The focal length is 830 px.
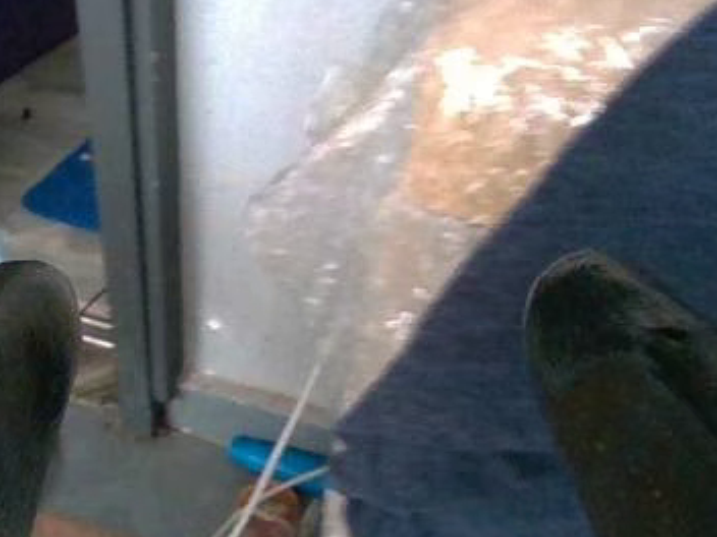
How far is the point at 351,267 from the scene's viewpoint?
231 mm

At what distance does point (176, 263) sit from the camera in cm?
91.0

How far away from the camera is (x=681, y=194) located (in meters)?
0.174

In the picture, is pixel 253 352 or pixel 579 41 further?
pixel 253 352

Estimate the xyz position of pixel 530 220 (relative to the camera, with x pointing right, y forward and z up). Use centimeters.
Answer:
(3.7, 18.7, 1.1)

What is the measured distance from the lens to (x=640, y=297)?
0.092 m

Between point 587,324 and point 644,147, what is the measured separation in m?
0.094

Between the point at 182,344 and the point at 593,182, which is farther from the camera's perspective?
the point at 182,344

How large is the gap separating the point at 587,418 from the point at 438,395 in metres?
0.112

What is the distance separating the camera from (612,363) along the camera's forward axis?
86 mm

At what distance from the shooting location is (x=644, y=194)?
17.6 centimetres

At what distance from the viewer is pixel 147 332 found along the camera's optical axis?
36.84 inches

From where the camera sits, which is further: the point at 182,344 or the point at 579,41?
the point at 182,344

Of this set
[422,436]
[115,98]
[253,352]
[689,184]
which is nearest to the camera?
[689,184]

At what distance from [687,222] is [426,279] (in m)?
0.062

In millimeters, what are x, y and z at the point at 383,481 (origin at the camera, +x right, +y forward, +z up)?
(6, 212, -54)

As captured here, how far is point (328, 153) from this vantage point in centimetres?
21.3

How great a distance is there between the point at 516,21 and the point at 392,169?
0.045 m

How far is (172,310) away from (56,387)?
86.2cm

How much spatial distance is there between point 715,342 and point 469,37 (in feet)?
0.395

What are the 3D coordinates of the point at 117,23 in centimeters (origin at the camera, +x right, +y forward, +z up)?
(-21.9, 73.0, 22.3)

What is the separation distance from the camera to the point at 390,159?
204 mm

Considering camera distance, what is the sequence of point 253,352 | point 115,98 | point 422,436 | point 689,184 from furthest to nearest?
point 253,352
point 115,98
point 422,436
point 689,184
